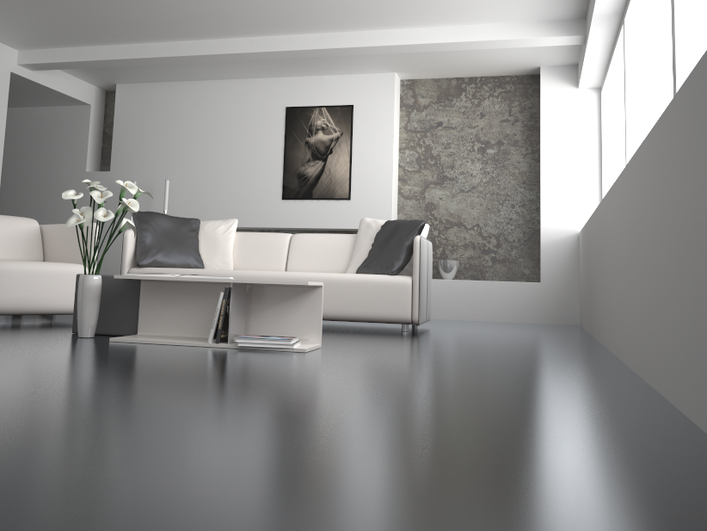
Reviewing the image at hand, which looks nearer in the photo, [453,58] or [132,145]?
[453,58]

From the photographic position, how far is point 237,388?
2236 millimetres

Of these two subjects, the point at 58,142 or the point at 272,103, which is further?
the point at 58,142

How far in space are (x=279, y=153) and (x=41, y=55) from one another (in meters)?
2.57

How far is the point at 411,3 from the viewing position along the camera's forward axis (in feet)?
18.8

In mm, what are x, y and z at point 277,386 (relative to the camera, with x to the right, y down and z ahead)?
(-228, 359, 2305)

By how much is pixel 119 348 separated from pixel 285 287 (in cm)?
85

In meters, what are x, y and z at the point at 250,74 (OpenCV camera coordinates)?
(-1.10, -2.04, 7.92)

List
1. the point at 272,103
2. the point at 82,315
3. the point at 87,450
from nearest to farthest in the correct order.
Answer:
the point at 87,450 → the point at 82,315 → the point at 272,103

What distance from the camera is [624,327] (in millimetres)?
3513

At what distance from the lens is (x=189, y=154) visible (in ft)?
27.0

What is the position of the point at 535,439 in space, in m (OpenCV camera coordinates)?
(0.38, 0.36, 1.66)

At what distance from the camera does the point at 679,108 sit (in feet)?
6.75

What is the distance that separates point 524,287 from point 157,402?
5814 mm

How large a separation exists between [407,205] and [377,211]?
394 millimetres

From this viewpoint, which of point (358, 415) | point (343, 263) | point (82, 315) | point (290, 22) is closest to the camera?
point (358, 415)

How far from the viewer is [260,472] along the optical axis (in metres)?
1.28

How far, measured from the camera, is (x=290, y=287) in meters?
3.76

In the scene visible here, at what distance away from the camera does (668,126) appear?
2.24m

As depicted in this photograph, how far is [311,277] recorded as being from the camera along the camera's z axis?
5.34m

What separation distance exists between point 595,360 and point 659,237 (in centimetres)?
129

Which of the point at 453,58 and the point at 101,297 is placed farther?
the point at 453,58

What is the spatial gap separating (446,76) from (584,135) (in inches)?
60.5
